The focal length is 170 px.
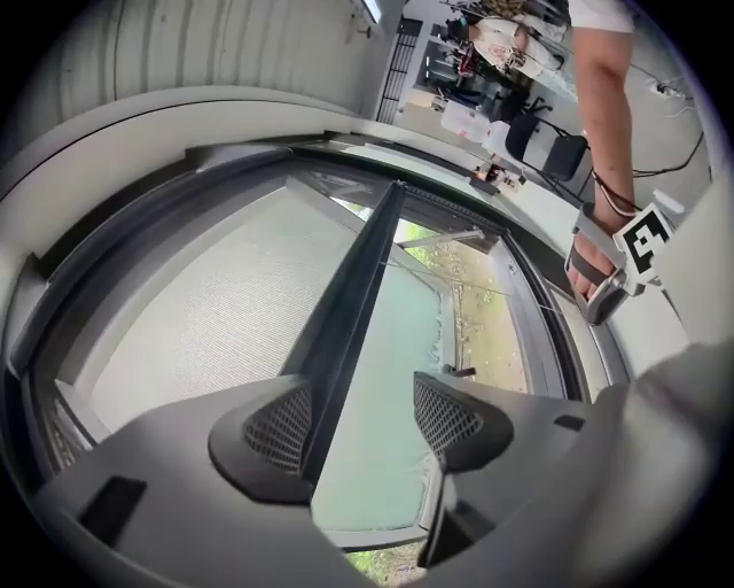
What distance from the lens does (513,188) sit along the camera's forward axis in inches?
48.09

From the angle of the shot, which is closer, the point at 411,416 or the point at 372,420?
the point at 372,420

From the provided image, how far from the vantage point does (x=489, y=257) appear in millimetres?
552

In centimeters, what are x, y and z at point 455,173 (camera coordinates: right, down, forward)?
(101.9, -131.8, 158.2)

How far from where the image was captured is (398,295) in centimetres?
55.0

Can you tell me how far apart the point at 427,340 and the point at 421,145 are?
3081 millimetres

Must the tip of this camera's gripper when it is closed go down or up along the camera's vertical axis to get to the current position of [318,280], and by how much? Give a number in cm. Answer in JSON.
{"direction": "up", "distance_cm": 8.1}

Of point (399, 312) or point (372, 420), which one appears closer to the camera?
point (372, 420)

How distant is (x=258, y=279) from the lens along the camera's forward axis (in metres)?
0.343

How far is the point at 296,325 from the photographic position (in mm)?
338

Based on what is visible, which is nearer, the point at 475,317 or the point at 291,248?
the point at 291,248

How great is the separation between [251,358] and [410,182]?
609mm

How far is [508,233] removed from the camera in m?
0.446

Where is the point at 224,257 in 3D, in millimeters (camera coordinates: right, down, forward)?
(-314, -76, 322)

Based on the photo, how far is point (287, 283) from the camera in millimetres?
376

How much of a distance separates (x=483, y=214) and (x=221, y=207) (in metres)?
0.741

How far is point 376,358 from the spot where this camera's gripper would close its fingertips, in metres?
0.304

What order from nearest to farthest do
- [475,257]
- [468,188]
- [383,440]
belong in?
[383,440] < [475,257] < [468,188]

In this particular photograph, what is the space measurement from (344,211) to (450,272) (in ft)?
1.581

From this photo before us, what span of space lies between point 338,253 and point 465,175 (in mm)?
2027

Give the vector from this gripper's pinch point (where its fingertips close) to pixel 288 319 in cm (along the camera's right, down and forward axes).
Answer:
(-16.4, 0.4, 22.6)

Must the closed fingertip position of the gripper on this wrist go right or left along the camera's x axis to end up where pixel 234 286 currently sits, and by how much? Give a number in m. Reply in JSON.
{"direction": "left", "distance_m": 0.276}

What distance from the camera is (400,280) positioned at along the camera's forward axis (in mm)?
599

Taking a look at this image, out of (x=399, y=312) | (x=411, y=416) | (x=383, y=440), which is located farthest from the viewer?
(x=399, y=312)

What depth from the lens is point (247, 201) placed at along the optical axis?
0.401 m

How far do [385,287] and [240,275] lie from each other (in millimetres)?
399

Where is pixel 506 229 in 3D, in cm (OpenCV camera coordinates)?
(46.8, -20.8, 46.0)
